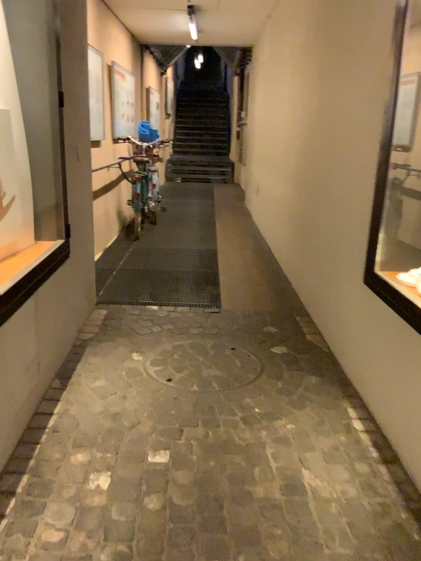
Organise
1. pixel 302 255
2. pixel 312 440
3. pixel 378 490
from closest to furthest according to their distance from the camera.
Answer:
pixel 378 490
pixel 312 440
pixel 302 255

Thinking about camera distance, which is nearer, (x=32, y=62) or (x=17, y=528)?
(x=17, y=528)

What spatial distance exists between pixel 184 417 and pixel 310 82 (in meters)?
2.83

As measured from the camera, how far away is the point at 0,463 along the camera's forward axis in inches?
76.2

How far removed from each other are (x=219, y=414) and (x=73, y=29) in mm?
1966

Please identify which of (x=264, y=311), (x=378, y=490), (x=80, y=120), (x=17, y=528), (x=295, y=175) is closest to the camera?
(x=17, y=528)

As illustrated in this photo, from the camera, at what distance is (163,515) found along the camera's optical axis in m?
1.80

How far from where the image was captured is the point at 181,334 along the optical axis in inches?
134

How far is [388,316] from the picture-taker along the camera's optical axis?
7.65ft

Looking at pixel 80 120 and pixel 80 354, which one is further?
pixel 80 354

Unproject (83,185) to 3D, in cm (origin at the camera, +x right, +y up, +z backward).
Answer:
(-72, 54, -303)

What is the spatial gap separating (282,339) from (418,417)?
4.70ft

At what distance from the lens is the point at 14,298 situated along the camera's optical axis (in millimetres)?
1997

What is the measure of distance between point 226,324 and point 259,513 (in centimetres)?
184

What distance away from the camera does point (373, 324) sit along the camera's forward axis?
2.53 metres

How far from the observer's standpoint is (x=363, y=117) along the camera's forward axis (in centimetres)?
276

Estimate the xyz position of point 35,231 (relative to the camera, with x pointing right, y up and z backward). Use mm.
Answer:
(-904, 256, -2774)

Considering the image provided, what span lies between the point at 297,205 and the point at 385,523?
9.86ft

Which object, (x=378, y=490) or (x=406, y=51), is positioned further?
(x=406, y=51)

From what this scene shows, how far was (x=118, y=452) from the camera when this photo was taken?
2.14 m

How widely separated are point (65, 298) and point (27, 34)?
52.4 inches

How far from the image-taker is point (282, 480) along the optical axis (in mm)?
2019

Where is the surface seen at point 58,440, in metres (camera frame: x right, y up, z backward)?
(-0.63, -0.65, -2.20)
